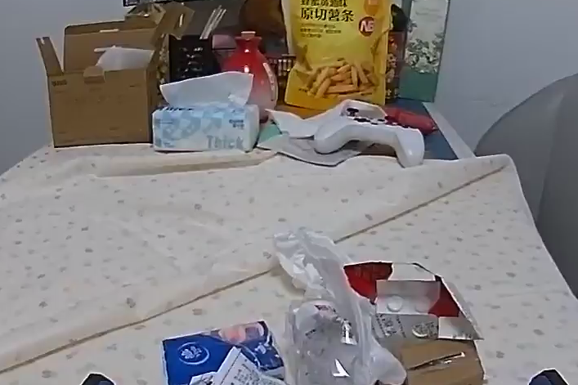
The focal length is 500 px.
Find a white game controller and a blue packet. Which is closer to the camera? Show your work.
White game controller: pixel (408, 142), depth ≈ 67.2 cm
Blue packet: pixel (199, 353), depth ≈ 31.0 cm
Comparison: 31.0 < 67.2
Closer to the camera: blue packet
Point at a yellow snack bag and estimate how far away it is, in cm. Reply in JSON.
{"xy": [340, 2], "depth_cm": 85.0}
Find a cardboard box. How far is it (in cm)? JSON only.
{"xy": [95, 105], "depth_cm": 67.7}
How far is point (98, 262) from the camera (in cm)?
42.9
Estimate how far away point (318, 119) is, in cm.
80.9
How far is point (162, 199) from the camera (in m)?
0.550
